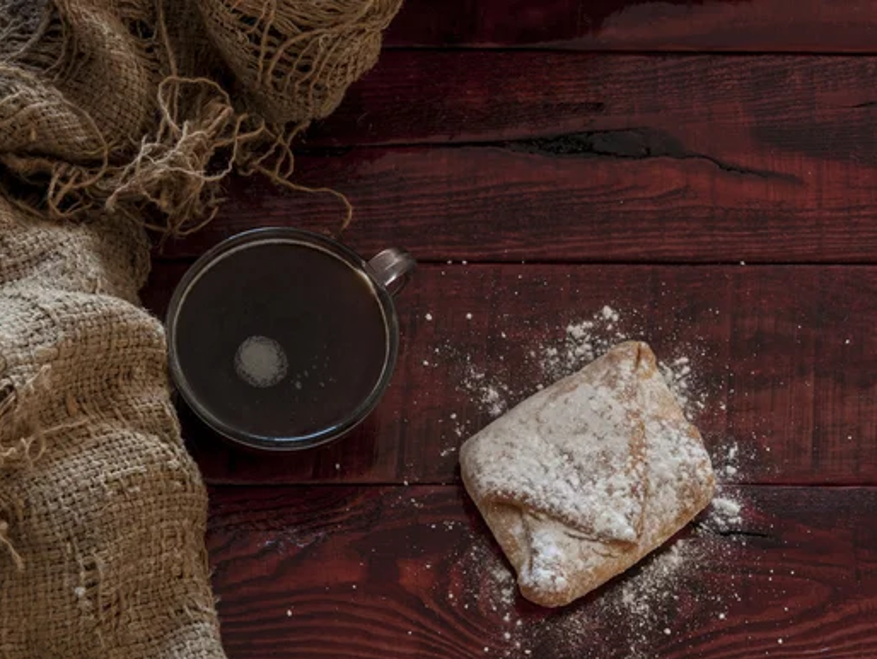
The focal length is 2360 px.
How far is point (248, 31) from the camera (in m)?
0.91
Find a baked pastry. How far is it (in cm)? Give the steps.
Pixel: (587, 475)
Edge pixels: (509, 557), (669, 390)
Span in the image = sqrt((669 - 509)^2 + (557 - 390)^2) = 231 px
Physical span: about 9.2 cm
Distance from the camera = focal length * physical span / span in the image = 2360 * 9.2 / 231 = 94.0 cm
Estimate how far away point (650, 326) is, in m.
0.98
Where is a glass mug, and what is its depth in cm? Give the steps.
Pixel: (285, 337)
Edge pixels: (174, 378), (413, 268)
Span in the image = sqrt((413 - 174)^2 + (378 - 268)^2) = 263 px
Physical span: about 10.4 cm
Distance from the camera = focal length * physical span / span in the image = 2360 * 10.4 / 263 = 93.3 cm
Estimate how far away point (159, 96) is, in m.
0.92
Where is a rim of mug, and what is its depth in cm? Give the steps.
Pixel: (282, 238)
Edge pixels: (202, 255), (362, 420)
Span in the image = sqrt((362 - 202)^2 + (420 - 255)^2) = 230 px
Physical span: about 9.1 cm
Distance from the camera = focal length * physical span / span in the image = 2360 * 9.1 / 230 = 93.4 cm
